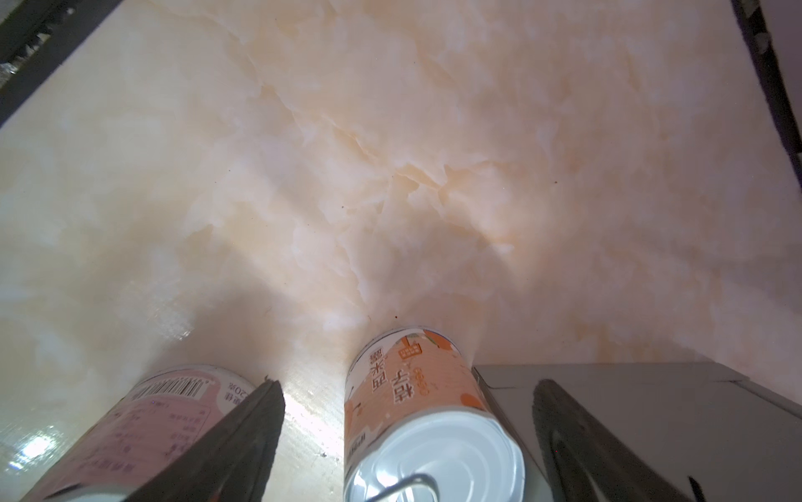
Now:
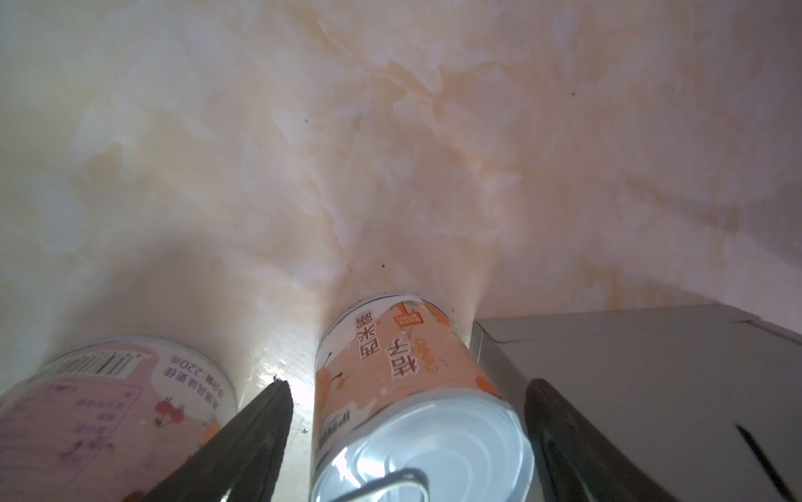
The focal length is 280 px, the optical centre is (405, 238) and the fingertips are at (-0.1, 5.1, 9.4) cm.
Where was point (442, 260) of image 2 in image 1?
[445, 314]
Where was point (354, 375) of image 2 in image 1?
[368, 404]
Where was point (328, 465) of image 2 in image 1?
[351, 478]
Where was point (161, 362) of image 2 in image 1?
[222, 388]
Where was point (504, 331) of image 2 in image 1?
[497, 377]
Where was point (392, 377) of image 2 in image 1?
[394, 402]
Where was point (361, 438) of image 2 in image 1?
[371, 454]
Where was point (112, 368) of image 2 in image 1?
[190, 391]
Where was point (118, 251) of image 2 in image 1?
[200, 301]
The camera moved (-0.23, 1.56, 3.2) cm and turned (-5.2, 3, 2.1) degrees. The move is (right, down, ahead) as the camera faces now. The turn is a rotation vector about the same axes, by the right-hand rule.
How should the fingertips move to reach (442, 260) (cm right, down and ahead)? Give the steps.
Match in image 1: (445, 314)
Lens distortion: small, but non-square pixels can throw off triangulation
Estimated depth ~ 13.9 cm
Right of the camera = (x - centre x) * depth / focal length = (442 - 405) * 13.9 / 280 = 1.8 cm
Down from the camera = (y - centre y) * depth / focal length = (260 - 238) * 13.9 / 280 = 1.1 cm
Offset = (right, down, depth) - fingertips = (1.8, 1.1, 13.9) - (-0.1, 5.1, 9.4) = (1.9, -4.0, 4.5) cm
Between the fingers? no
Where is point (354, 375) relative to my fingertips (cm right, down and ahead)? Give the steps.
Match in image 1: (368, 404)
Lens distortion: small
Corrected for the turn = (368, 404) rotated by (5.2, -3, -2.1) degrees = (361, 374)
Shift in x = 361 - 354 = 7 px, too small to triangulate
Estimated depth ~ 9.5 cm
Right of the camera ~ -1.7 cm
Down from the camera ~ 4.3 cm
Offset = (right, down, depth) - fingertips = (-1.7, 4.3, 9.5) - (-0.1, 5.1, 9.4) = (-1.6, -0.8, 0.1) cm
Between the fingers? yes
